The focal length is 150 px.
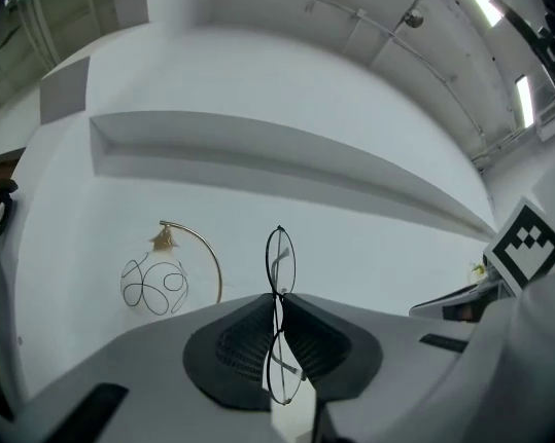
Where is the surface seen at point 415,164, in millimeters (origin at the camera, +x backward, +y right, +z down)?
(-542, 626, -256)

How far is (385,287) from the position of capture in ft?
1.64

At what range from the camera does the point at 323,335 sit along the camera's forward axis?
0.07 m

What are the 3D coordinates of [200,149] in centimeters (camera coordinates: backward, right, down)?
(-47.0, -26.3, -24.5)

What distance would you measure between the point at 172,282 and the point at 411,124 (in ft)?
4.46

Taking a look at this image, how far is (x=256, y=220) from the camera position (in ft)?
1.50

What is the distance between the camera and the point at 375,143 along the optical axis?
48.3 centimetres

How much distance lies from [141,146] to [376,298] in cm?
101.2

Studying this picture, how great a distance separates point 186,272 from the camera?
369mm

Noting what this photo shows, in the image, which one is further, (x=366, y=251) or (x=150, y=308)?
(x=366, y=251)

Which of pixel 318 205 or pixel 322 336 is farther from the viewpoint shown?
pixel 318 205

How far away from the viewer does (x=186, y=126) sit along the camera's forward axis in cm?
38.1

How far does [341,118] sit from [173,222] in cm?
64.6

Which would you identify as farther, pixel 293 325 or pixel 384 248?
pixel 384 248

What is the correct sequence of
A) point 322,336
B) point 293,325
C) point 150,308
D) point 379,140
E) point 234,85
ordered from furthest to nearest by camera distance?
1. point 379,140
2. point 234,85
3. point 150,308
4. point 293,325
5. point 322,336

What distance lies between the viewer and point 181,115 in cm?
34.2

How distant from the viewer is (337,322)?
0.07 m

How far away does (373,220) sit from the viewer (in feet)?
1.88

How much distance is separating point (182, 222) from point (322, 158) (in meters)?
0.49

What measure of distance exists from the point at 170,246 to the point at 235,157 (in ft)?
1.15

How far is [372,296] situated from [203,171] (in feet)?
2.36

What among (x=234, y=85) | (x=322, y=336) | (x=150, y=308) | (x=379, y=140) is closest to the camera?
(x=322, y=336)

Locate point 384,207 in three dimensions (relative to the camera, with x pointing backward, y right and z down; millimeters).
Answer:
(-616, 482, -64)
